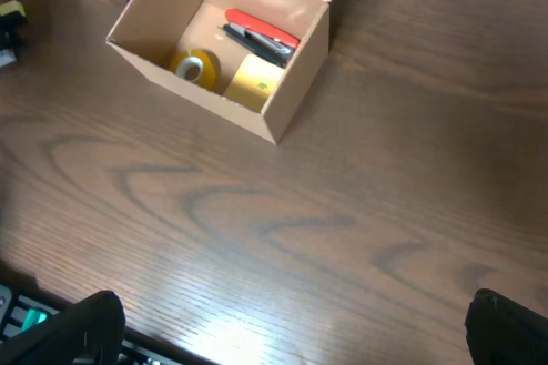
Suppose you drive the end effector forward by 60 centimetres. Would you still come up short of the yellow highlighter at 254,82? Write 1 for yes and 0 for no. 0
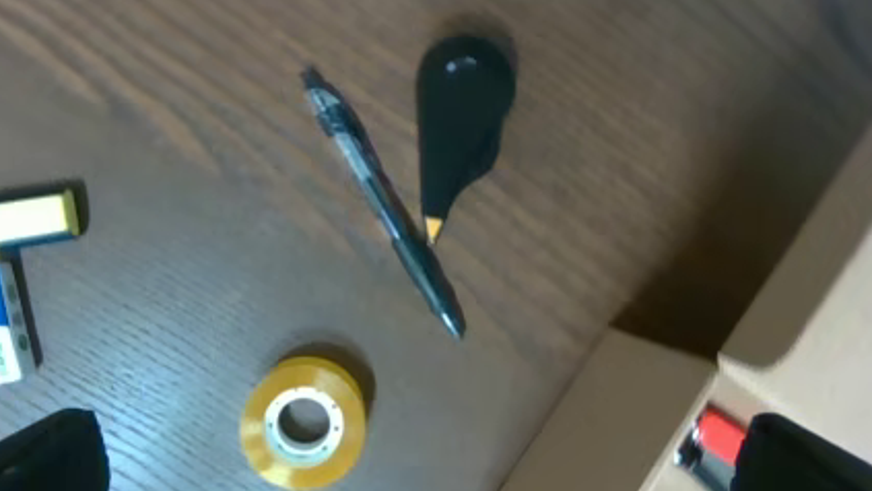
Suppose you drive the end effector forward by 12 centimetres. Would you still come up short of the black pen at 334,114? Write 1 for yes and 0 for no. 1
